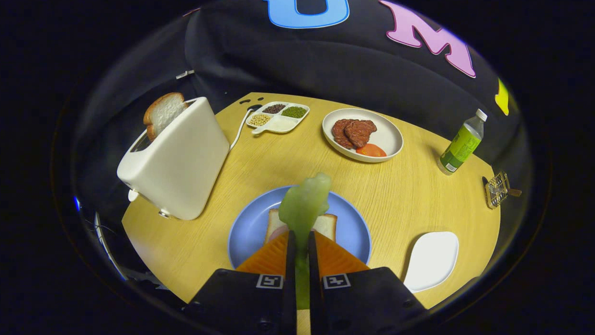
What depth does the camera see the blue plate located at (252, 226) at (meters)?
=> Approx. 0.216 meters.
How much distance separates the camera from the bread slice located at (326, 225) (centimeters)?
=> Approx. 20.2 centimeters.
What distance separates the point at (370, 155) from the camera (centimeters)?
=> Approx. 30.9 centimeters.
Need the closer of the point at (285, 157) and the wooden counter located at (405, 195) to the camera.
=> The wooden counter located at (405, 195).
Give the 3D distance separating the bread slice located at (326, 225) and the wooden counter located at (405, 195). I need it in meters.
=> Approx. 0.179 meters.
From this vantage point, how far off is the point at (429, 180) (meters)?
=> Approx. 0.264 meters.
